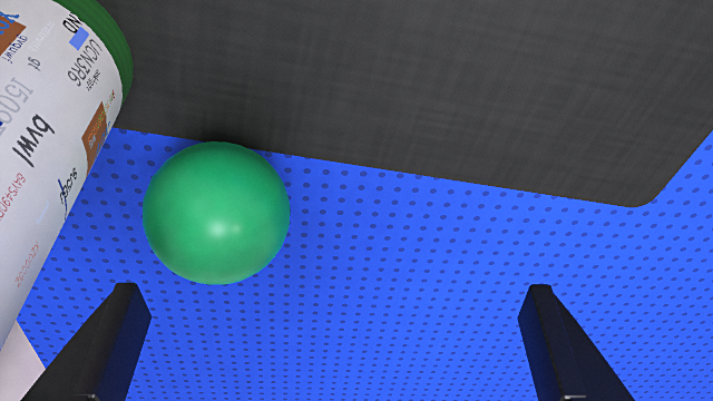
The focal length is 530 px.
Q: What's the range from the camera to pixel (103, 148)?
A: Somewhere near 224 millimeters.
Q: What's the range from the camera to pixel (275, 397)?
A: Somewhere near 384 millimeters.
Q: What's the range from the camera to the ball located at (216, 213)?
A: Somewhere near 185 millimeters.
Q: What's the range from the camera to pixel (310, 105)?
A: Somewhere near 212 millimeters.
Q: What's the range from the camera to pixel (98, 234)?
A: Somewhere near 260 millimeters.
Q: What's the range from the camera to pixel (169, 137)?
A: Somewhere near 221 millimeters.
